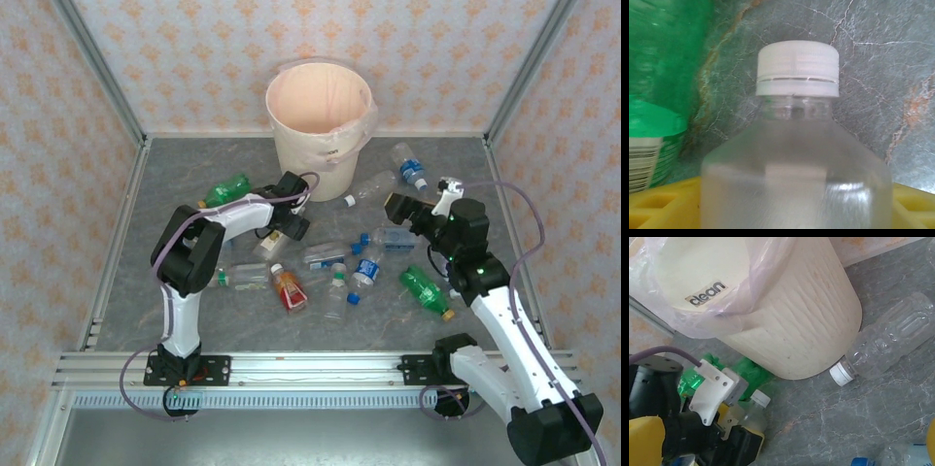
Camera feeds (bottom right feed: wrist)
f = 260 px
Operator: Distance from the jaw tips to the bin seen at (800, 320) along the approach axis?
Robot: 25.0 centimetres
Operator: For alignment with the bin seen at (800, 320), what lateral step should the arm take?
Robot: 0.5 centimetres right
